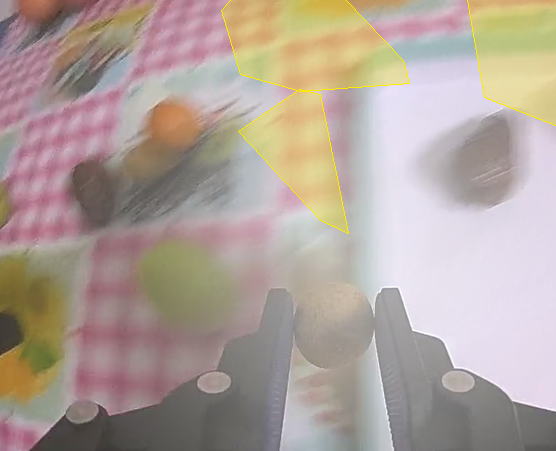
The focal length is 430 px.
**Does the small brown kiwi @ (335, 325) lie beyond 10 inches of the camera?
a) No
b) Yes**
a) No

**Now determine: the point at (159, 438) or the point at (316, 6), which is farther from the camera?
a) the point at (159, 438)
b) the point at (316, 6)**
b) the point at (316, 6)

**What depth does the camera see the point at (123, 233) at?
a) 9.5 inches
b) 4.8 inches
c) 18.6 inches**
a) 9.5 inches

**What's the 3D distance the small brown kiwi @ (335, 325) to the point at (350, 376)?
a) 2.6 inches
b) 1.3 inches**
a) 2.6 inches

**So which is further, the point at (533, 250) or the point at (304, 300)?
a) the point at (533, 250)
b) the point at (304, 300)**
a) the point at (533, 250)

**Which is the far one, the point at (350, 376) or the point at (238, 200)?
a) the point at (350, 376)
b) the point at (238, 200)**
b) the point at (238, 200)

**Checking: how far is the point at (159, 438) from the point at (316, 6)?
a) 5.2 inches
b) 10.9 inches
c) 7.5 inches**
b) 10.9 inches

